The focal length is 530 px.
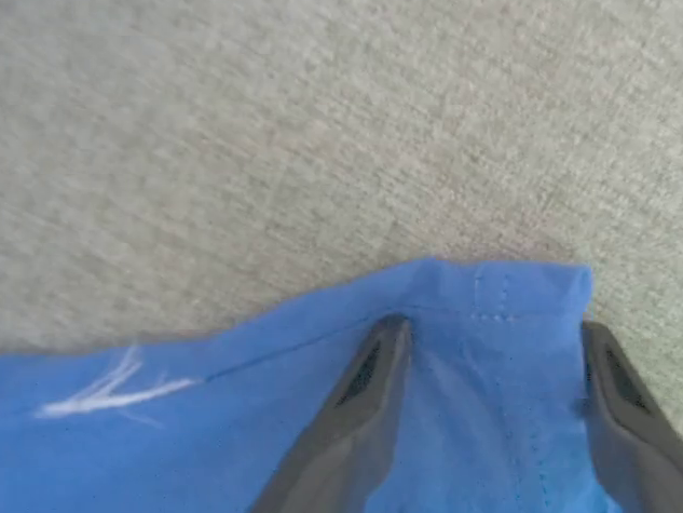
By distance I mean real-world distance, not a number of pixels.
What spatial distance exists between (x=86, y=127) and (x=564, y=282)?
0.280 ft

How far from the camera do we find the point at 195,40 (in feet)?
0.317

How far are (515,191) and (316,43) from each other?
42 millimetres

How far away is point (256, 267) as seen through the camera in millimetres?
99

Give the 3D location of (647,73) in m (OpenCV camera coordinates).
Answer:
(0.054, -0.033, 0.087)

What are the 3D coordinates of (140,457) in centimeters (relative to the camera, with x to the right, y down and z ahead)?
(-3.6, 3.7, 10.6)

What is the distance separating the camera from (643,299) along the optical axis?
90mm

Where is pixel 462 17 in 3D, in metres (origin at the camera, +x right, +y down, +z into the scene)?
(0.021, -0.041, 0.090)

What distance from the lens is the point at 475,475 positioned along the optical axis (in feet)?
0.321

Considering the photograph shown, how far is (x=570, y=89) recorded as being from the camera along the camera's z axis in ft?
0.291

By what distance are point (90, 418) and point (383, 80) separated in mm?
80

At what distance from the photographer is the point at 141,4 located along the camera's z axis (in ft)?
0.319

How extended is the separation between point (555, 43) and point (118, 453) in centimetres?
10.7

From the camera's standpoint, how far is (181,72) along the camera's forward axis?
0.320 feet

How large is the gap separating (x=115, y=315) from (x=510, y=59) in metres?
0.082

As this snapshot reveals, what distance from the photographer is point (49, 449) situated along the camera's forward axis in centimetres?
10.8

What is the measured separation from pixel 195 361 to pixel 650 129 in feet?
0.302

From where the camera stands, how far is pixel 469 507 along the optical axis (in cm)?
9.9
